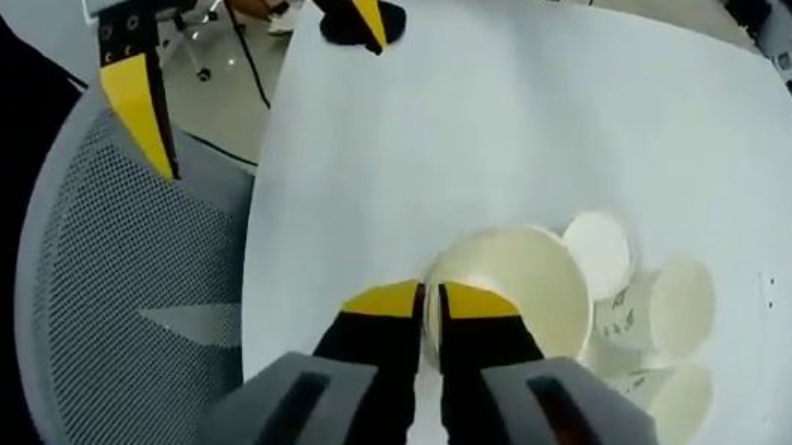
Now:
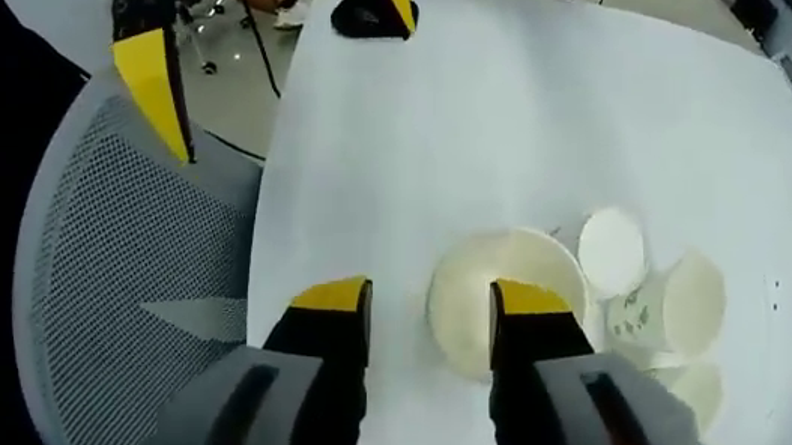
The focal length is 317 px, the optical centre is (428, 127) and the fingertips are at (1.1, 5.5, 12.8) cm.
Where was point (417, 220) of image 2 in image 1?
[407, 224]
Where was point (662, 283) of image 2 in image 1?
[648, 284]
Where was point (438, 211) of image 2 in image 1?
[427, 215]
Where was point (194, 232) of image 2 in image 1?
[189, 239]
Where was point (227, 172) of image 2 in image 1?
[220, 179]
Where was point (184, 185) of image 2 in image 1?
[178, 194]
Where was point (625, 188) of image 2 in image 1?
[614, 189]
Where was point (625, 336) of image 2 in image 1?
[614, 337]
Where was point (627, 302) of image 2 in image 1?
[615, 304]
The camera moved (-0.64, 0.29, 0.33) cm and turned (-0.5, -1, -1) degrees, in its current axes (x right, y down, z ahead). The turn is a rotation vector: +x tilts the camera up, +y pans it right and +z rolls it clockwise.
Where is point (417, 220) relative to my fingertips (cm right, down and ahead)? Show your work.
Same point in image 1: (407, 224)
Lens distortion: small
With the camera's turn undone = (407, 224) rotated by (0.5, 1, 1) degrees = (411, 221)
Parallax in x = 411 - 417 = -6 px, too small to triangulate
Estimated depth ~ 23.7 cm
Right of the camera ~ -0.9 cm
Down from the camera ~ 7.2 cm
Offset = (right, down, depth) - fingertips = (-0.9, 7.2, 23.7) - (1.1, 5.5, 12.8) = (-2.0, 1.7, 10.9) cm
Is that point where the fingertips would close? no
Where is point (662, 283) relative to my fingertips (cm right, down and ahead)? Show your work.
Same point in image 1: (648, 284)
Lens distortion: too large to triangulate
Estimated depth ~ 14.2 cm
Right of the camera ~ 14.9 cm
Down from the camera ~ 10.0 cm
Offset = (right, down, depth) - fingertips = (14.9, 10.0, 14.2) - (1.1, 5.5, 12.8) = (13.8, 4.5, 1.4) cm
Is that point where the fingertips would close? no
